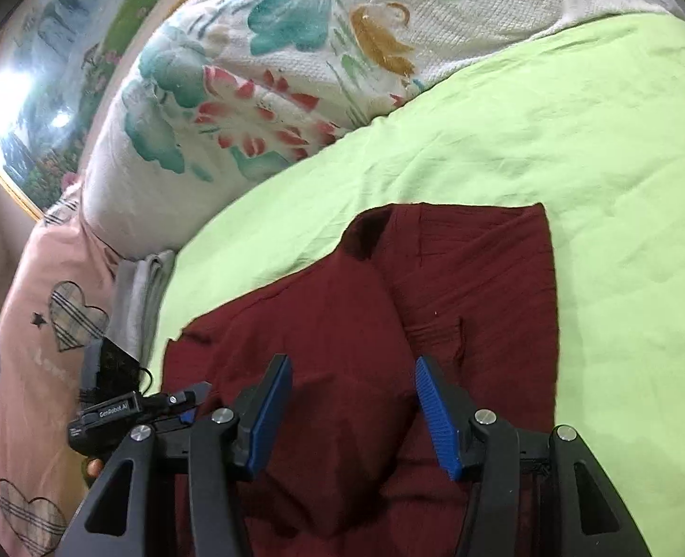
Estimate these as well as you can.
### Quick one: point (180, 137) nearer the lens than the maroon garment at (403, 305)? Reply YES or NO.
NO

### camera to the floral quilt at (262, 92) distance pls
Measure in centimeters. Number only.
36

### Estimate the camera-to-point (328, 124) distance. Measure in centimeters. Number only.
40

